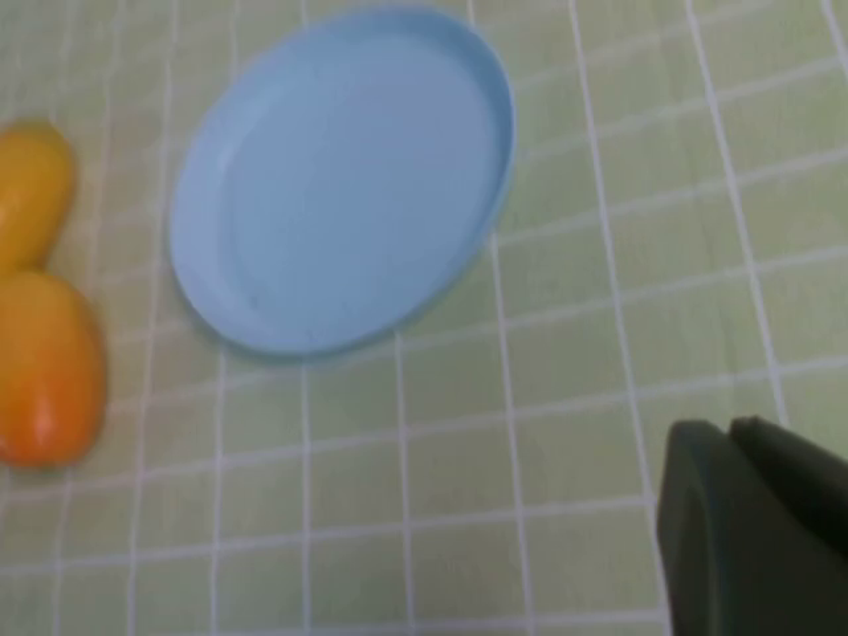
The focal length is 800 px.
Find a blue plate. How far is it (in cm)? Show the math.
Pixel: (345, 178)
Edge pixels: (204, 321), (484, 41)
Span in pixels = sqrt((484 - 204)**2 + (321 - 41)**2) = 396 px
Actual span ~ 19.5 cm
Depth = focal length * actual span / span in pixels = 800 * 19.5 / 396 = 39.4 cm
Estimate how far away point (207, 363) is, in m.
0.417
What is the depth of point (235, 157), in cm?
46.1
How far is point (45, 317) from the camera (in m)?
0.421
